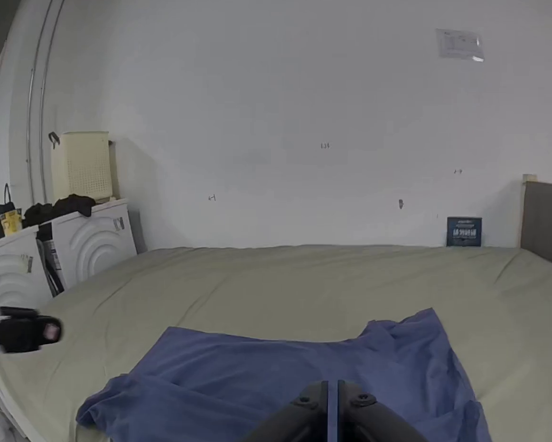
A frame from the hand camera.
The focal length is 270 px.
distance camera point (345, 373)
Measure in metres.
~0.370 m

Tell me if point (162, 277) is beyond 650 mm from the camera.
Yep

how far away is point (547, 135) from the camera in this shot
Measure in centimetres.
~78.8 cm

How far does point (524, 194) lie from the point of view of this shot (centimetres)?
~82.0 cm

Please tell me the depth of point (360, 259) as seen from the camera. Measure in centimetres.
~93.3 cm

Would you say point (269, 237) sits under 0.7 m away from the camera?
Nope

